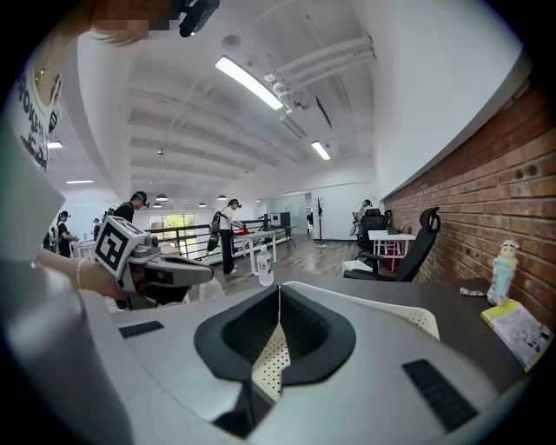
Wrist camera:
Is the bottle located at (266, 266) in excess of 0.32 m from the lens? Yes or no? Yes.
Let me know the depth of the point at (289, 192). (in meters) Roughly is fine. Maybe 5.7 m.
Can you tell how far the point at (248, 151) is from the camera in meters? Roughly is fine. The point at (248, 151) sits about 4.3 m away.
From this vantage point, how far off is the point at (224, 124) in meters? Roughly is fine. Around 2.6 m.
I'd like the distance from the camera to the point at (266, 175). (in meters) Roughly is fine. Estimated at 6.0 m.
